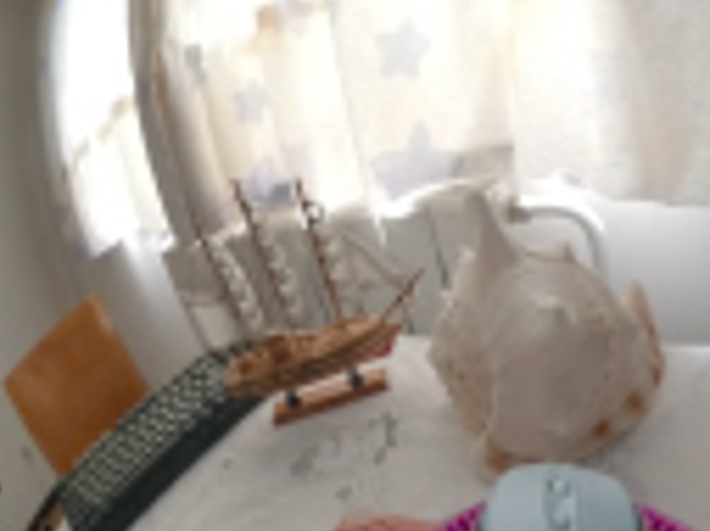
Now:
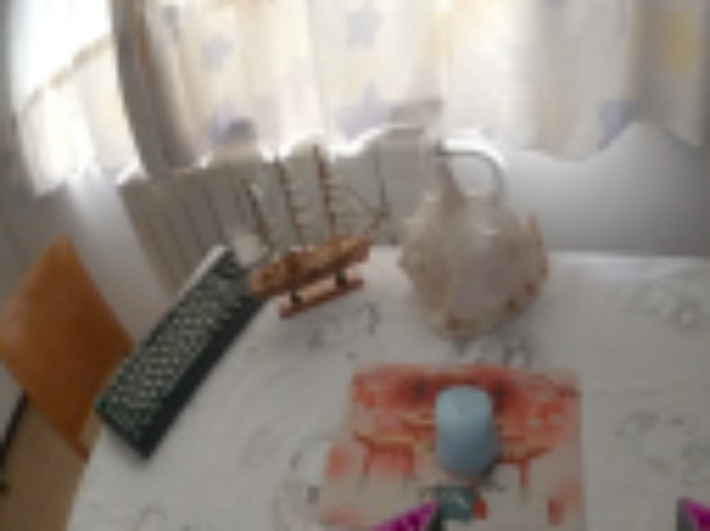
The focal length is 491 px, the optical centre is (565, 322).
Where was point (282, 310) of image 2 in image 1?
[276, 413]
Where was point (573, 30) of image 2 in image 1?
[669, 11]
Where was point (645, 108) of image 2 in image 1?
out of view
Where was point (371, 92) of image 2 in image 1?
[421, 136]
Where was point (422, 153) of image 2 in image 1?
[487, 213]
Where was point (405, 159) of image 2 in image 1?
[466, 221]
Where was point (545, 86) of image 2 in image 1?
[643, 100]
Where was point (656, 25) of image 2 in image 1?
out of view
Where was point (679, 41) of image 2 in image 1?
out of view
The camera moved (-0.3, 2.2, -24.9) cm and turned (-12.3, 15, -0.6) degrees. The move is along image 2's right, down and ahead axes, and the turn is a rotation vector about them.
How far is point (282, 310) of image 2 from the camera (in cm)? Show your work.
Match in image 1: (276, 413)
Lens distortion: too large to triangulate
Depth by eye ≈ 59.2 cm
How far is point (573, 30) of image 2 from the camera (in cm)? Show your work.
Match in image 1: (669, 11)
Lens distortion: too large to triangulate
Depth by eye ≈ 58.1 cm
